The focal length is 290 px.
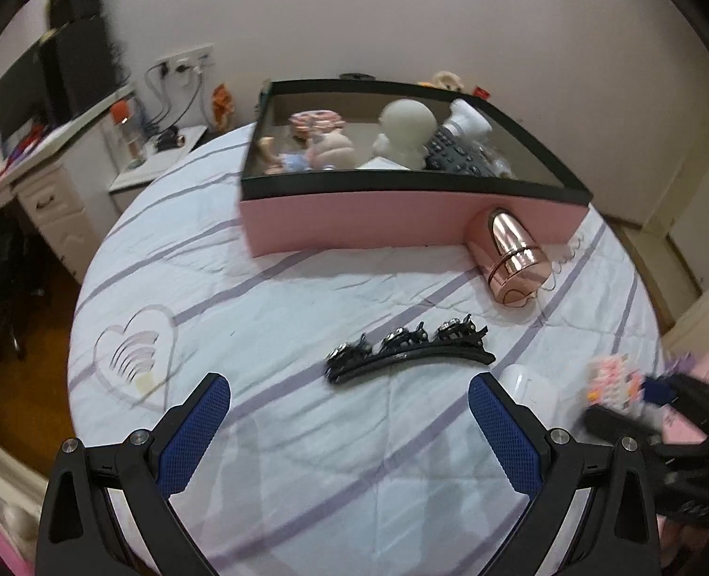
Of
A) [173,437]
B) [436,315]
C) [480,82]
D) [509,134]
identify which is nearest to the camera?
[173,437]

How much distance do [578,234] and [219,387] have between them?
13.21 inches

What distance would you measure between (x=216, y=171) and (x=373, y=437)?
26.2 cm

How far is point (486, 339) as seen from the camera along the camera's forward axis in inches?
6.34

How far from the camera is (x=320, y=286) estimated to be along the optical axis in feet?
0.567

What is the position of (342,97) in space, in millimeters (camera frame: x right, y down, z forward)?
(-13, -236, 303)

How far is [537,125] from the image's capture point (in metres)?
1.085

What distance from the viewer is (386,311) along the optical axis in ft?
0.547

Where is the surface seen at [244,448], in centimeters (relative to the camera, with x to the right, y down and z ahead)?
(-5.0, 7.4, 11.3)

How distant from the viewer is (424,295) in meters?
0.176

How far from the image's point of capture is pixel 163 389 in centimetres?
12.2

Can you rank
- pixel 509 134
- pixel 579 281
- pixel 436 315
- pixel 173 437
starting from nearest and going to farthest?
1. pixel 173 437
2. pixel 436 315
3. pixel 579 281
4. pixel 509 134

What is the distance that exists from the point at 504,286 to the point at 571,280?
97 millimetres

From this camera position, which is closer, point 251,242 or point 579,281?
point 251,242

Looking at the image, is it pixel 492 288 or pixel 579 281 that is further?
pixel 579 281

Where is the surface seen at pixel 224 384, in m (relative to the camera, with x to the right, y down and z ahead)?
(-0.052, 0.039, 0.103)

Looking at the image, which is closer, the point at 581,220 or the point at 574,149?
the point at 581,220

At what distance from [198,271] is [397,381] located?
0.141m

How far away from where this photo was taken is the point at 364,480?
4.31 inches

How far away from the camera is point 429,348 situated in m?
0.146

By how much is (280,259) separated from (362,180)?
0.072 metres

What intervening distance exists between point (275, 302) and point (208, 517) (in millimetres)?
124

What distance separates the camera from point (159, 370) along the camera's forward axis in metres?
0.128
